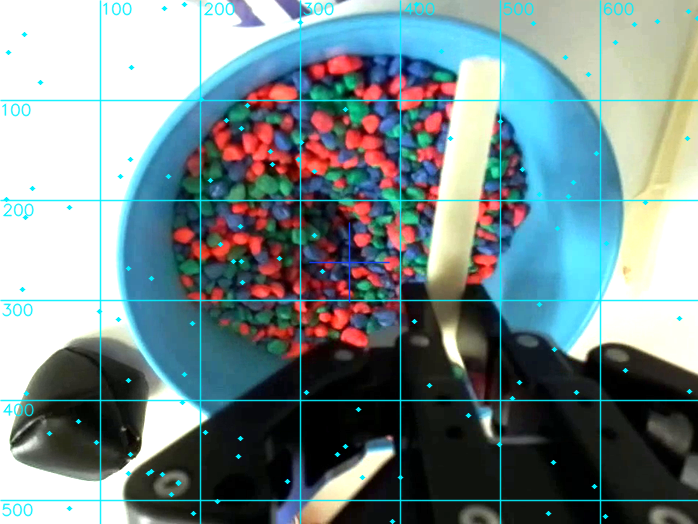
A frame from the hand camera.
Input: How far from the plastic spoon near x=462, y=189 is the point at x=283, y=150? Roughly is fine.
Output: I get 67 mm.
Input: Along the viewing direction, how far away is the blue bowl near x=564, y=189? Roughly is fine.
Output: I'd say 199 mm.
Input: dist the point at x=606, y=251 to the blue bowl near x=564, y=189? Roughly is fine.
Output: Approximately 27 mm.
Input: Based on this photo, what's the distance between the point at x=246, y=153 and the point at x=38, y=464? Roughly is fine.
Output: They're about 169 mm apart.
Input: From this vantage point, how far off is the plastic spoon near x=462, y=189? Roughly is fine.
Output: About 148 mm from the camera.
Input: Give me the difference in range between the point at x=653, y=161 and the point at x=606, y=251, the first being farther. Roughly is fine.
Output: I'd say 56 mm.
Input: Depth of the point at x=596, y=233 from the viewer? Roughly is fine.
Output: Looks like 196 mm.
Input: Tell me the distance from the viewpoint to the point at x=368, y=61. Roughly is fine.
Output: It's 178 mm away.
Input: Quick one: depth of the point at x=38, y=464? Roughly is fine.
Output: I'd say 232 mm.
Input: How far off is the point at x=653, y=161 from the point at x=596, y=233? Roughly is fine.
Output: Somewhere around 84 mm.
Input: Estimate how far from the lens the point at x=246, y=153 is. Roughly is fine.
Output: It's 183 mm away.
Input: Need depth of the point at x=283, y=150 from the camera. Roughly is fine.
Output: Roughly 182 mm.
